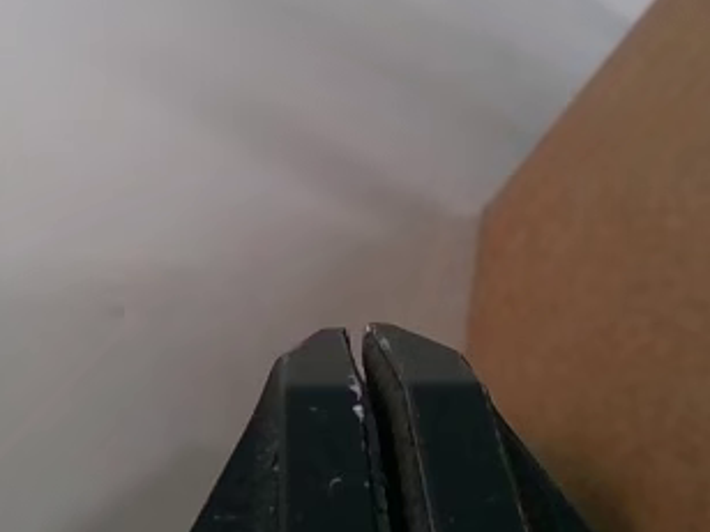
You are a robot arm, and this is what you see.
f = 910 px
[request] What's the range from the camera to the point at column 494, row 233?
(1) 4.3 inches
(2) 6.0 inches
(3) 3.0 inches
[reply] 2
[request] What depth does the camera see the point at column 547, row 512 at?
(1) 1.5 inches
(2) 0.8 inches
(3) 2.6 inches
[reply] 3
[request] The point at column 450, row 390 and the point at column 316, row 438: distance?
(1) 0.5 inches
(2) 3.0 inches
(3) 1.6 inches
(4) 0.9 inches
[reply] 1
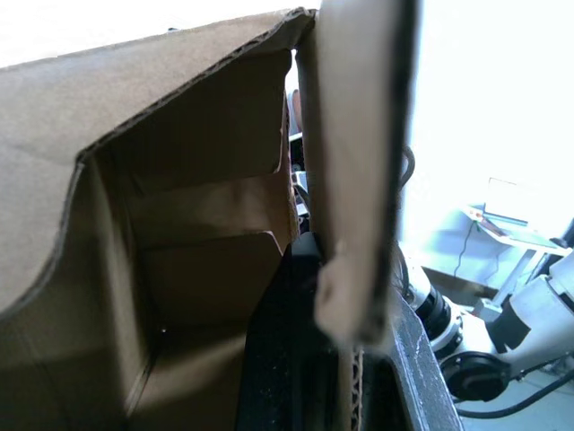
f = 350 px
[request] What's the range from the camera to the point at column 216, row 215?
(1) 6.5 inches
(2) 4.6 inches
(3) 3.2 inches
(4) 9.3 inches
[reply] 1
[request] What depth does the camera see the point at column 455, row 352 at?
(1) 6.4 inches
(2) 13.2 inches
(3) 27.5 inches
(4) 3.1 inches
[reply] 2
[request] The point at column 109, row 282 and the point at column 455, row 352: distance?
(1) 12.9 inches
(2) 28.0 inches
[reply] 1
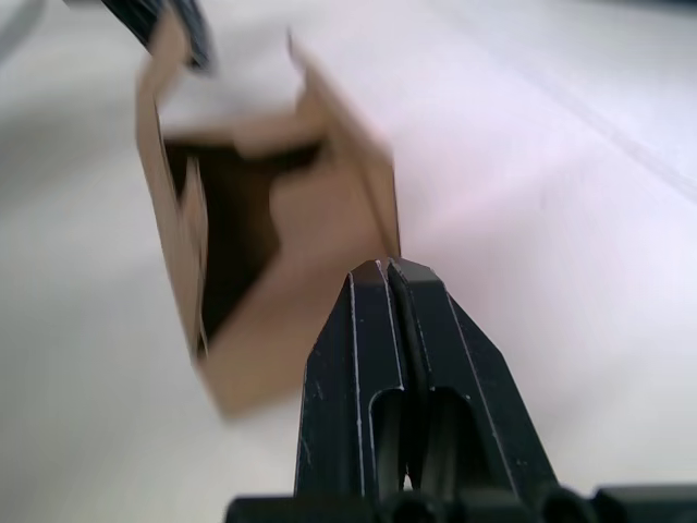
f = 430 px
[request] What's the range from the camera to the point at column 430, row 362?
(1) 2.5 inches
(2) 1.1 inches
[reply] 1
[request] What depth does the camera see the point at column 357, row 309 at?
(1) 4.2 inches
(2) 2.8 inches
[reply] 2
[request] The point at column 430, row 362 and the point at column 357, row 309: distance, in inches?
[reply] 0.6 inches
